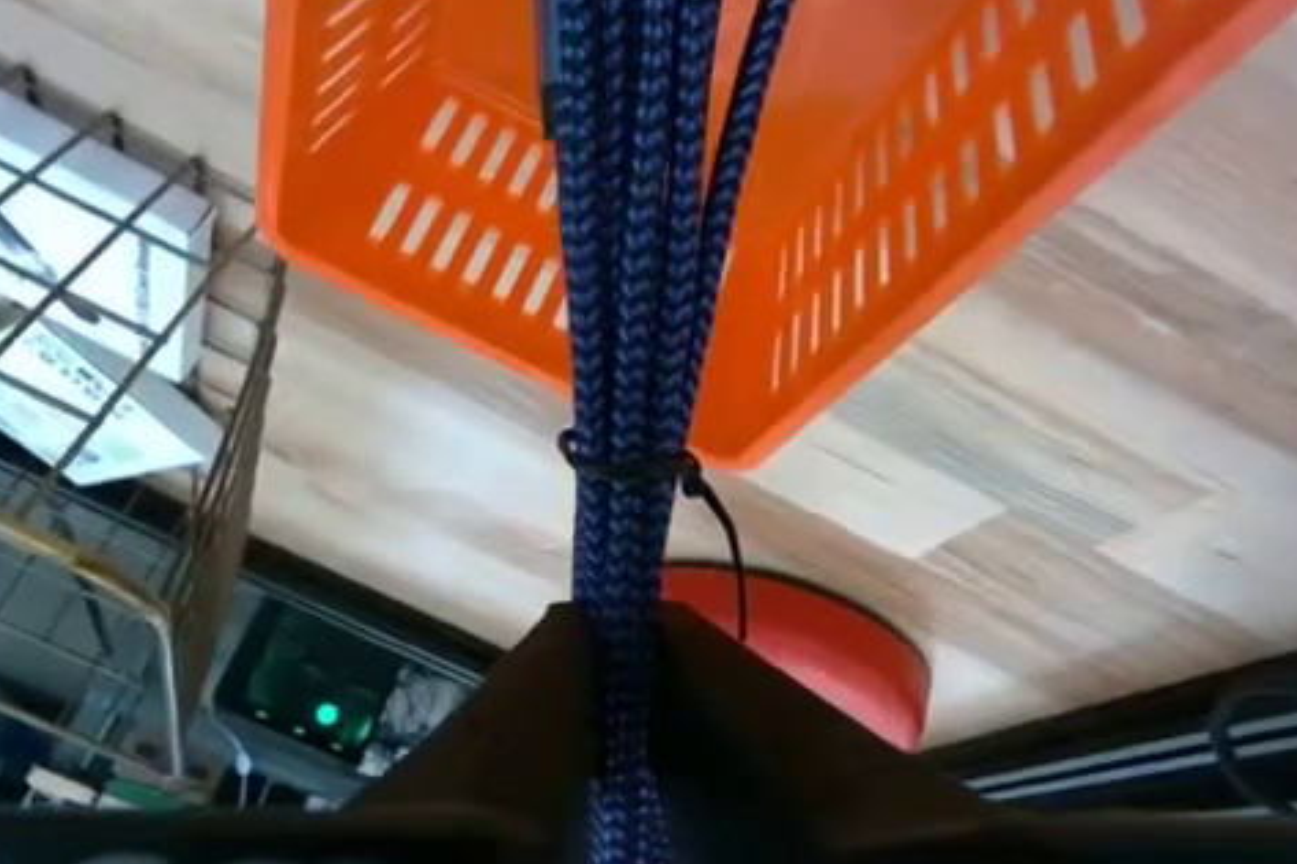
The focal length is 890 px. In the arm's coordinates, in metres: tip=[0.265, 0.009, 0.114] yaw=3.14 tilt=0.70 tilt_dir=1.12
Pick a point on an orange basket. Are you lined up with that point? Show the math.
Orange basket: pixel (870, 237)
Going straight down, the gripper lands at: (814, 82)
Error right in the image ≈ 0.019 m
Error up in the image ≈ -0.011 m
Image right, in the arm's axes = (cos(yaw), sin(yaw)) = (cos(3.14), sin(3.14)) = (-1.000, 0.002)
Image up, in the arm's axes = (-sin(yaw), cos(yaw)) = (-0.002, -1.000)
Move = error right × image right + error up × image up = 0.019 × (-1.000, 0.002) + (-0.011) × (-0.002, -1.000) = (-0.019, 0.011) m
New position = tip + move = (0.265, 0.009) + (-0.019, 0.011) = (0.246, 0.020) m
Length of the move = √((-0.019)² + 0.011²) = 0.022 m
Lined up (within 0.02 m)? 0.022 ≥ 0.02, so no
